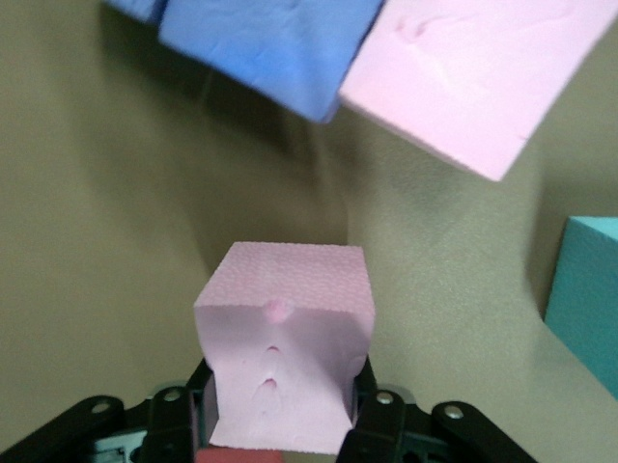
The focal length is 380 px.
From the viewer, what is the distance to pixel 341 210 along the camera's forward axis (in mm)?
188

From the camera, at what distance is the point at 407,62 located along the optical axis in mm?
112

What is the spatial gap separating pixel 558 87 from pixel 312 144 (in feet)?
0.331

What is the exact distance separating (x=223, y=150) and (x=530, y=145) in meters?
0.145

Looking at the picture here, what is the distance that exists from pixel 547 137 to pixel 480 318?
0.313 feet

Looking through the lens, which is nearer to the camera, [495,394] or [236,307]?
[236,307]

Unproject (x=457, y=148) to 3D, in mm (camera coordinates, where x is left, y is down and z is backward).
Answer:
(-46, -28, -118)

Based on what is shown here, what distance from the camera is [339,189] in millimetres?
185

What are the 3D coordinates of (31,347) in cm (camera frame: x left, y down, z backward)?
(17.6, 7.0, -23.3)

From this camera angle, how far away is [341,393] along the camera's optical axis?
0.129 m

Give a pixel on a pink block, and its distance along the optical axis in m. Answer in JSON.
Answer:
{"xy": [282, 352], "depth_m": 0.124}

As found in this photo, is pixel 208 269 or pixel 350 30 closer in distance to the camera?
pixel 350 30

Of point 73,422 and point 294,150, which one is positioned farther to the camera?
point 294,150

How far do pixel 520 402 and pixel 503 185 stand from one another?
12.7 cm

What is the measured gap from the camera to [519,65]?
0.109 meters

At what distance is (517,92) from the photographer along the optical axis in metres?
0.111

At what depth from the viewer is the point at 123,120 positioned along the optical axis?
18.5 centimetres

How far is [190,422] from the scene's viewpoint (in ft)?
0.325
